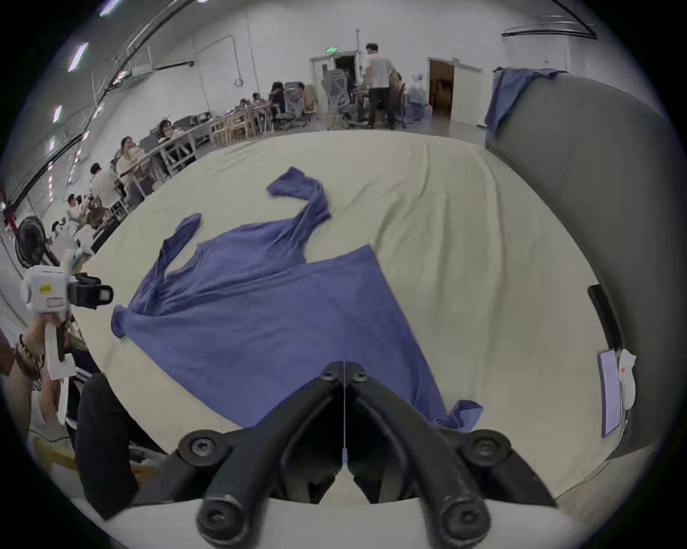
<question>What's the extra depth of the spot at pixel [476, 130] beyond the spot at pixel [457, 132]?
[A] 54.6 centimetres
[B] 101.8 centimetres</question>
<answer>[A] 54.6 centimetres</answer>
<question>For my depth test, please say which of the spot at pixel [214, 212] and the spot at pixel [251, 105] is the farther object.
[A] the spot at pixel [251, 105]
[B] the spot at pixel [214, 212]</question>
<answer>[A] the spot at pixel [251, 105]</answer>
<question>The spot at pixel [333, 271] farther than the spot at pixel [456, 330] by?
[A] 14.1 centimetres
[B] 7.8 centimetres</question>
<answer>[B] 7.8 centimetres</answer>
<question>I want to know how far the spot at pixel [193, 237] is from the camera.
[A] 69.7 centimetres
[B] 41.8 centimetres
[C] 25.0 centimetres
[D] 116.3 centimetres</question>
<answer>[B] 41.8 centimetres</answer>
